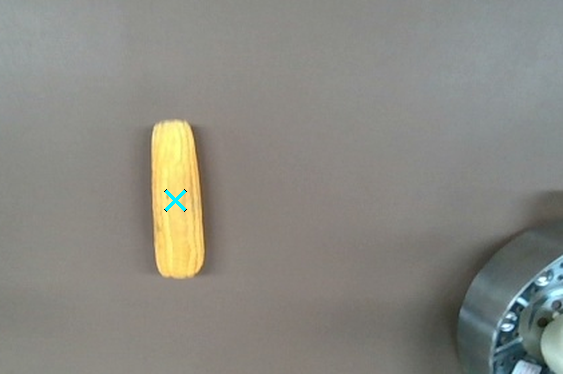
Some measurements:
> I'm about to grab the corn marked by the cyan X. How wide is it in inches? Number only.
2.0
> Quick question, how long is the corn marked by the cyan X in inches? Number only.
6.1
